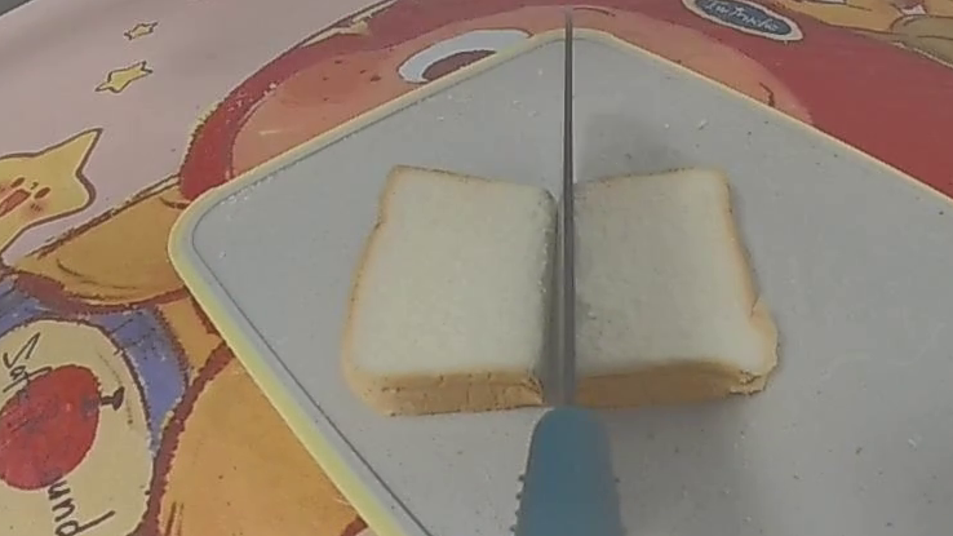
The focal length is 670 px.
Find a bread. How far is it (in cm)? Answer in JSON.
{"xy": [676, 324], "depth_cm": 16.5}
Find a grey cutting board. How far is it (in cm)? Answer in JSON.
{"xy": [882, 510], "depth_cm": 14.1}
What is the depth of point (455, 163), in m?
0.225
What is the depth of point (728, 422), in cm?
15.7
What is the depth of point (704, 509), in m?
0.143
